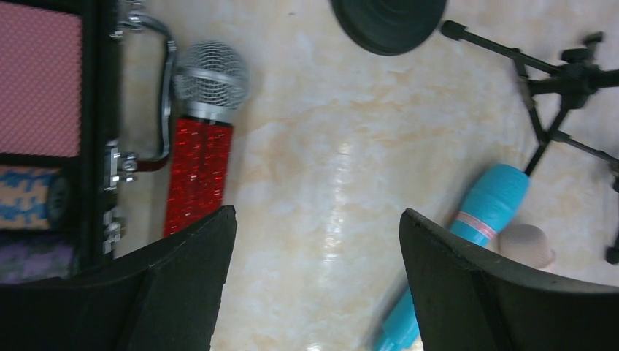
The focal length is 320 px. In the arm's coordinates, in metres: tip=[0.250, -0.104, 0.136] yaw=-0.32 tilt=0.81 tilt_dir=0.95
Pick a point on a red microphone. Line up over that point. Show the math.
Red microphone: pixel (212, 80)
Going straight down, the gripper lands at: (269, 183)
Error right in the image ≈ -0.045 m
Error up in the image ≈ 0.072 m
Image right, in the arm's axes = (cos(yaw), sin(yaw)) = (cos(-0.32), sin(-0.32)) = (0.949, -0.315)
Image up, in the arm's axes = (-sin(yaw), cos(yaw)) = (0.315, 0.949)
Move = error right × image right + error up × image up = -0.045 × (0.949, -0.315) + 0.072 × (0.315, 0.949) = (-0.020, 0.083) m
Target = tip + move = (0.250, -0.104) + (-0.020, 0.083) = (0.230, -0.021) m
Distance to move = √((-0.020)² + 0.083²) = 0.085 m
Already lined up (within 0.02 m)? 0.085 ≥ 0.02, so no
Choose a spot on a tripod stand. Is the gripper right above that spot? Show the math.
Tripod stand: pixel (577, 78)
Going straight down, the gripper lands at: (269, 183)
Error right in the image ≈ 0.246 m
Error up in the image ≈ 0.089 m
Image right, in the arm's axes = (cos(yaw), sin(yaw)) = (cos(-0.32), sin(-0.32)) = (0.949, -0.315)
Image up, in the arm's axes = (-sin(yaw), cos(yaw)) = (0.315, 0.949)
Move = error right × image right + error up × image up = 0.246 × (0.949, -0.315) + 0.089 × (0.315, 0.949) = (0.261, 0.007) m
Target = tip + move = (0.250, -0.104) + (0.261, 0.007) = (0.511, -0.097) m
Distance to move = √(0.261² + 0.007²) = 0.261 m
Lined up (within 0.02 m)? 0.261 ≥ 0.02, so no
